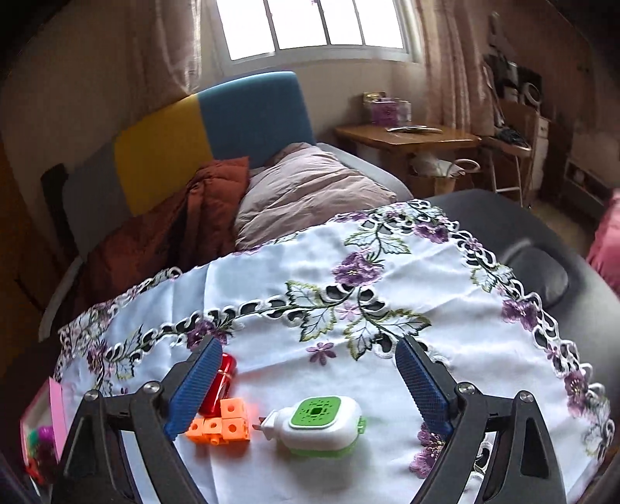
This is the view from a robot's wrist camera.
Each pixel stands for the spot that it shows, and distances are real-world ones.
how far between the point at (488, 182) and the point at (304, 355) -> Close to 168.4cm.
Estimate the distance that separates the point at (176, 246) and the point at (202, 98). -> ~56.8cm
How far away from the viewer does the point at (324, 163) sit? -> Depth: 54.9cm.
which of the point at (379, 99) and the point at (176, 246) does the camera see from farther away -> Probably the point at (379, 99).
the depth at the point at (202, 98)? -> Its depth is about 63.0cm.
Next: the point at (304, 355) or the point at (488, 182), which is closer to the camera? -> That's the point at (304, 355).
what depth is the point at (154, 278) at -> The camera is 39.0cm from the point at (154, 278).
